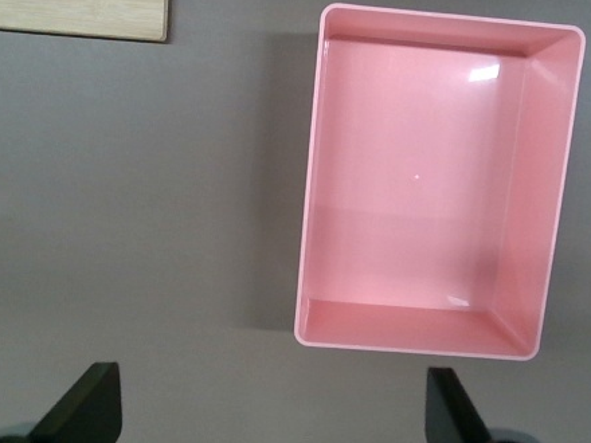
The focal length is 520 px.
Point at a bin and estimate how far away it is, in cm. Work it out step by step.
Pixel: (558, 187)
Edges: (421, 352), (453, 15)
Span in pixels = sqrt((453 - 421)^2 + (352 - 15)^2) = 339 px
True span: about 32.3 cm
Distance from the camera = focal length * true span / span in pixels = 520 * 32.3 / 339 = 49.5 cm
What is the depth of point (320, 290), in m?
0.60
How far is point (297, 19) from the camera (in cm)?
55.6
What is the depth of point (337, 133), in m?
0.57
